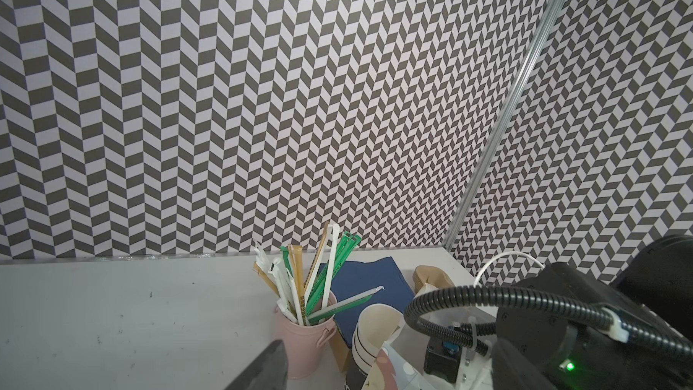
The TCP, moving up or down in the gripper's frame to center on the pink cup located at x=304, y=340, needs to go 27 centimeters down.
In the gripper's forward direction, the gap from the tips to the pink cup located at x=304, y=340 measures 20 centimeters.
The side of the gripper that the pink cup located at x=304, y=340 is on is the left.
